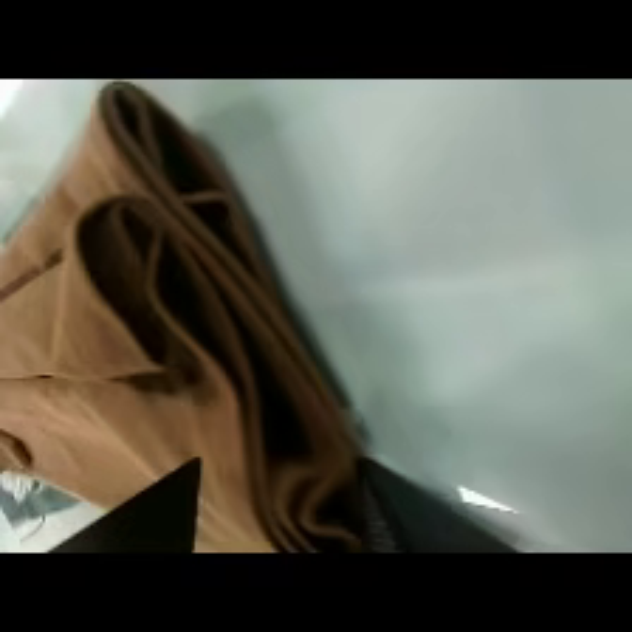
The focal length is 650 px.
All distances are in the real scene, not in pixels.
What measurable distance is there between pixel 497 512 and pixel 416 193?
0.083 m

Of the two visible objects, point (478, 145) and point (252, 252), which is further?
point (252, 252)

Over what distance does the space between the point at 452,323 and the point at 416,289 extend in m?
0.012

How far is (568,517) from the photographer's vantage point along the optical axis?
14.7 cm

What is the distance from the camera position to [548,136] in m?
0.111

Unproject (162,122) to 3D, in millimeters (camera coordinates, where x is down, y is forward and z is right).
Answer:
(-61, 172, -30)

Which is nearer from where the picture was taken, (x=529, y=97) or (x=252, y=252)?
(x=529, y=97)

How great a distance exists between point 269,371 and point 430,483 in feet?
0.181

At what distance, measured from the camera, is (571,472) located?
141 mm

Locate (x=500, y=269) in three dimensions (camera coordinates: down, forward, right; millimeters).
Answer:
(-16, 130, 46)

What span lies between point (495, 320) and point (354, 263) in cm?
3.9

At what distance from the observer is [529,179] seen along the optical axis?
0.117 metres

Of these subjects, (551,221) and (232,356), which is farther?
(232,356)

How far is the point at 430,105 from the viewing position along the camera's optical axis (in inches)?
4.95

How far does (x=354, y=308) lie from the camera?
169 millimetres

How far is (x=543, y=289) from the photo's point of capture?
4.93 inches

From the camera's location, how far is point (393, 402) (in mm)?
175

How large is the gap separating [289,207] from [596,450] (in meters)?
0.093

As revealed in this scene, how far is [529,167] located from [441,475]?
0.289 feet

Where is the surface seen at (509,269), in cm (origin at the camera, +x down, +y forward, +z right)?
(-1.6, 12.9, 4.7)

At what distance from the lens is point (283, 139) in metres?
0.160
